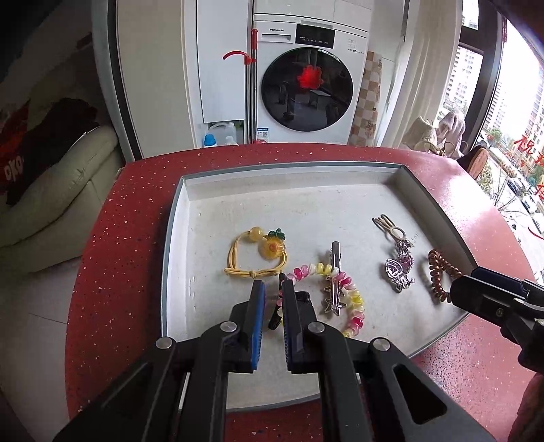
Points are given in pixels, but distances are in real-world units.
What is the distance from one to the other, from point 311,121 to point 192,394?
1.223m

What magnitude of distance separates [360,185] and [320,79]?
941mm

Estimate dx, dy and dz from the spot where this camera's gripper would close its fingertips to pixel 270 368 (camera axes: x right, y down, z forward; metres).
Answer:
(-0.002, 0.060, -0.005)

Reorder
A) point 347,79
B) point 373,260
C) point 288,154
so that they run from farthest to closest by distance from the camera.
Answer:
point 347,79
point 288,154
point 373,260

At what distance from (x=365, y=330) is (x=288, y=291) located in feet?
0.281

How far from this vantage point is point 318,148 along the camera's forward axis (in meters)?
0.324

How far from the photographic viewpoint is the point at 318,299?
0.158 meters

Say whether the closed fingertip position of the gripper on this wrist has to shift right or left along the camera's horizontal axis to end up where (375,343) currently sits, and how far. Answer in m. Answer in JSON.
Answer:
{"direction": "right", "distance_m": 0.039}

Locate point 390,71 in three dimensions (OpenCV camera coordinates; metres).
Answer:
(0.773, -1.068, 0.919)

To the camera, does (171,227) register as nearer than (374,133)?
Yes

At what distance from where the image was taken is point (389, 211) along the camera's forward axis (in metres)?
0.228

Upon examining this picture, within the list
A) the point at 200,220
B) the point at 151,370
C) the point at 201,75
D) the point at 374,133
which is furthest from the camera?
the point at 374,133

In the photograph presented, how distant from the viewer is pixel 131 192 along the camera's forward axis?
242 mm

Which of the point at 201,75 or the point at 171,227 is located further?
the point at 201,75

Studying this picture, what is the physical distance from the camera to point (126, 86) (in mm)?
493

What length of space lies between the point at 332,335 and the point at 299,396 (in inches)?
3.25

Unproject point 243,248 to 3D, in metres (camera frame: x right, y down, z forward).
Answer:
(-0.027, 0.014, 0.189)

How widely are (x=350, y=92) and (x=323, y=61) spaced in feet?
0.790

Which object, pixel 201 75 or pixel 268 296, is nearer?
pixel 268 296

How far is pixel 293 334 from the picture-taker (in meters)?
0.077

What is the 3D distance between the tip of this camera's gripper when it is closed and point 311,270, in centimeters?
3.6

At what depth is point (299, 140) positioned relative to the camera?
44.51 inches

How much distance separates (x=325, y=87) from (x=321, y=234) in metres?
1.048

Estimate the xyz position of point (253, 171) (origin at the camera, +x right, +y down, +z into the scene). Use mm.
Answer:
(-23, -65, 216)

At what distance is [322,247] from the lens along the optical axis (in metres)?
0.192

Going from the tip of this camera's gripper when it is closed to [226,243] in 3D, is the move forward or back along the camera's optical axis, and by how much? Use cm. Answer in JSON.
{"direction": "forward", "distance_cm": 6.1}

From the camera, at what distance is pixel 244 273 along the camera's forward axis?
0.168 m
